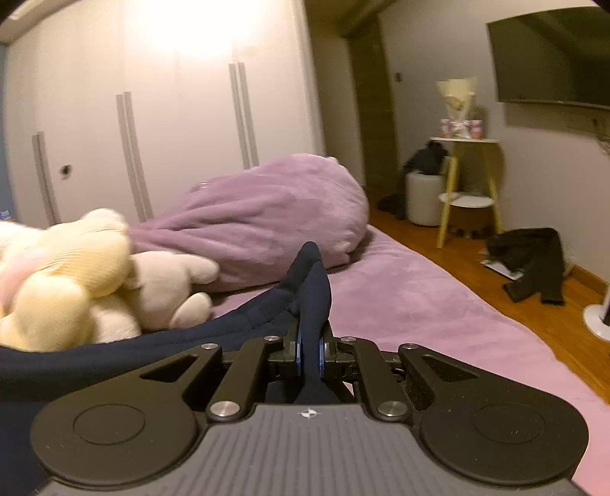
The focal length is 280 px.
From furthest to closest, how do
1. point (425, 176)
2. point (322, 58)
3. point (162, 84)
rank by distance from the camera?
1. point (322, 58)
2. point (425, 176)
3. point (162, 84)

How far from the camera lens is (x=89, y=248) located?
1.211ft

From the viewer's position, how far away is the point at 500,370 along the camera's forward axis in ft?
0.920

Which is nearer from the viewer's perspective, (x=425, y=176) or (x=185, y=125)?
(x=185, y=125)

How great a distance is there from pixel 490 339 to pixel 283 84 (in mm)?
1934

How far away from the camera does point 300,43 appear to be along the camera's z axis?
5.261 ft

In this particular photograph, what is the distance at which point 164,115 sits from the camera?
5.105 ft

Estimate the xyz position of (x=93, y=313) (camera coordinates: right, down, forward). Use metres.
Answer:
(-0.328, 0.086, 0.332)

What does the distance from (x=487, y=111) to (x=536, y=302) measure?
130.3 centimetres

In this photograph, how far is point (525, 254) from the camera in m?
1.218

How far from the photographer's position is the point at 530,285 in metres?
1.125

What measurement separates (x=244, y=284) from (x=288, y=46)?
6.057 feet

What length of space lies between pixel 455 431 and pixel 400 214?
246.5 centimetres

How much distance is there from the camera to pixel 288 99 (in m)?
1.734

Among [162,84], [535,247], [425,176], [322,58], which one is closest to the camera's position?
[535,247]

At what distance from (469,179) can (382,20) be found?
6.731 feet

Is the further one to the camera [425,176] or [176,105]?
[425,176]

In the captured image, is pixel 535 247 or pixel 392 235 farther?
pixel 392 235

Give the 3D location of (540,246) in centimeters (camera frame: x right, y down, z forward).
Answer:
(128.9, -5.9, 117.8)

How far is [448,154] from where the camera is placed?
1994 mm

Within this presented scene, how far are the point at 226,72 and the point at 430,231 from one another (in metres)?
1.885

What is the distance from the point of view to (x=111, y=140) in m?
1.491

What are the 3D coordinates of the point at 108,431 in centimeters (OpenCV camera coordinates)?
(-4.1, 3.6, 3.9)
